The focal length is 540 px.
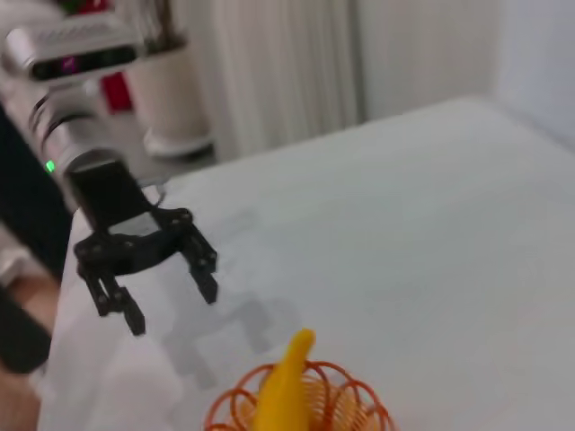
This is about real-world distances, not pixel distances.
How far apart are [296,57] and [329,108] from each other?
0.214 meters

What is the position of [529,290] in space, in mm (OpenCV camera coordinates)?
(202, 63, 469)

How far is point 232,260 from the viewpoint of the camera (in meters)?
0.582

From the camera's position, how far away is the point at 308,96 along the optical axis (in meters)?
1.773

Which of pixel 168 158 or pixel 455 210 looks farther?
pixel 168 158

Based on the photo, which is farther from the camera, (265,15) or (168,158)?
(168,158)

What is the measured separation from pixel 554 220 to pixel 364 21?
1.179 meters

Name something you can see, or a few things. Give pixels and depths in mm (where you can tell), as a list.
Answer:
- white stand (174, 103): 2322 mm
- banana (287, 385)

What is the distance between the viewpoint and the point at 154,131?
244.2 cm

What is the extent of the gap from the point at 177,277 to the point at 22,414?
1225 mm

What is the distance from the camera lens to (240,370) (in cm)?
45.2

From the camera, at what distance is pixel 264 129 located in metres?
1.810

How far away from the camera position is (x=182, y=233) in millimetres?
414

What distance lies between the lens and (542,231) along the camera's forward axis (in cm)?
53.1

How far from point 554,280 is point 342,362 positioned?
0.198 metres

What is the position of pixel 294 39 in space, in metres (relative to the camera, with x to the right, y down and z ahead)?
(0.003, -0.537, 1.658)

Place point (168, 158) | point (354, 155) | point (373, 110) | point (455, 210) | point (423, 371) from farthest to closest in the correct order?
point (168, 158) → point (373, 110) → point (354, 155) → point (455, 210) → point (423, 371)

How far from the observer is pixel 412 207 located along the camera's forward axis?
601 millimetres
